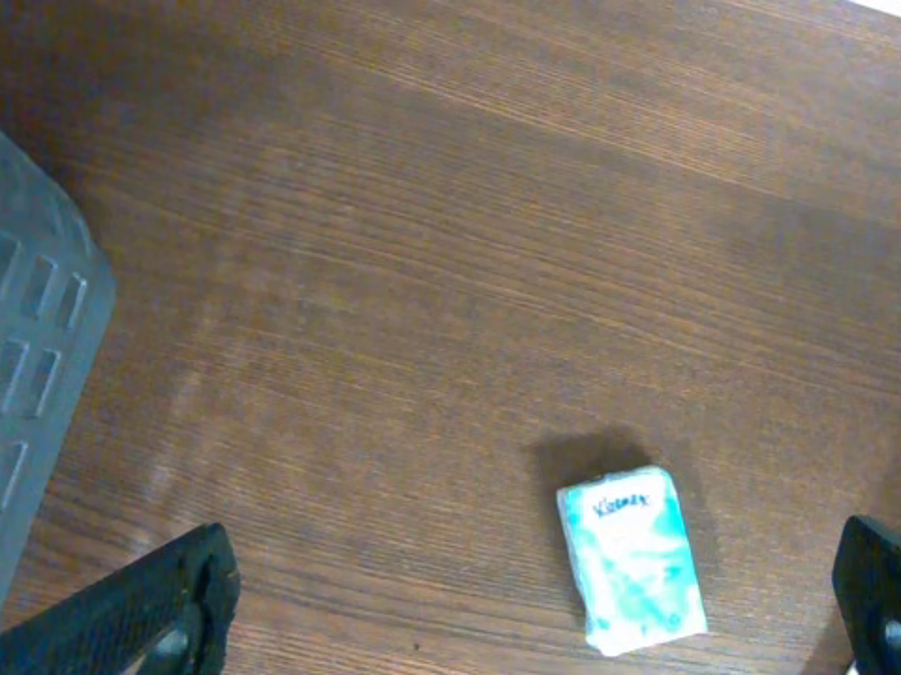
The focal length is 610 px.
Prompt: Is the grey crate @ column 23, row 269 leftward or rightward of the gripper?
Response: Easy: left.

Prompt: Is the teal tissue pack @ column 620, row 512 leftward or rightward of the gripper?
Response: Easy: right.

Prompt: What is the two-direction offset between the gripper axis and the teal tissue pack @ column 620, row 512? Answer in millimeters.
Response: Move 36 mm to the right and 122 mm down.

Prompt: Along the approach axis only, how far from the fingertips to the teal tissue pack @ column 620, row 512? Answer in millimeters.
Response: 145 mm ahead.

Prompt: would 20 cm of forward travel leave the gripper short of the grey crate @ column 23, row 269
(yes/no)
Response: No.

